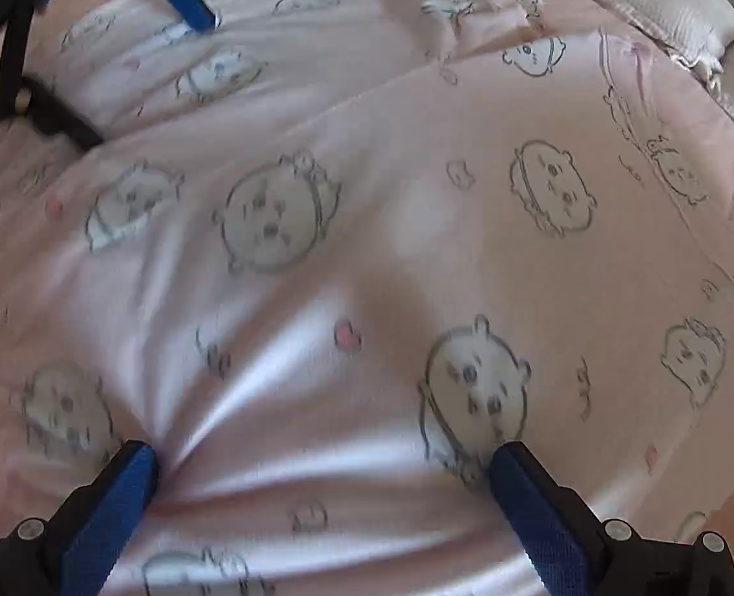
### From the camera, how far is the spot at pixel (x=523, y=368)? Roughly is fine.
Roughly 4 in.

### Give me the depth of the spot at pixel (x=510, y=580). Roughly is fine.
I'd say 4 in.

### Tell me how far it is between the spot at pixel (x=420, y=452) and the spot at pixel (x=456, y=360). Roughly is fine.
About 1 in, straight-line.

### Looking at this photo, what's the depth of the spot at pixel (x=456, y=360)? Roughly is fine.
That's 4 in.

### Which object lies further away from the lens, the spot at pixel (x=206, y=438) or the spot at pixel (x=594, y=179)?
The spot at pixel (x=594, y=179) is farther.

